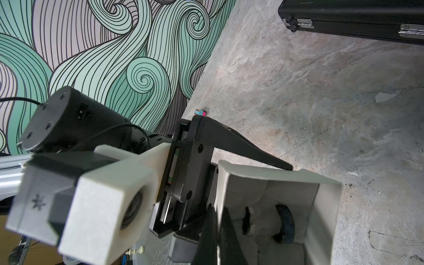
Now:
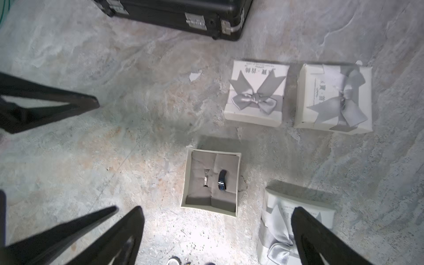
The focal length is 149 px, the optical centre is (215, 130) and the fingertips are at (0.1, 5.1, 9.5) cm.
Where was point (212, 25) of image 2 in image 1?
out of view
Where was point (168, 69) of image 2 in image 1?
[345, 84]
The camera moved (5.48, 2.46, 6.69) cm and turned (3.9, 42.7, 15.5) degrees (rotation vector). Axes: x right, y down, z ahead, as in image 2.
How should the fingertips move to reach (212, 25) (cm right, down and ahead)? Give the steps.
Match in image 1: out of view, so can't triangulate
Depth ≈ 22.9 cm
Right of the camera ≈ -0.5 cm
Down from the camera ≈ -15.1 cm
Offset = (right, down, depth) − fingertips = (-0.5, -15.1, 22.9) − (0.1, 5.1, 9.5) = (-0.6, -20.2, 13.4) cm
Between the fingers? no
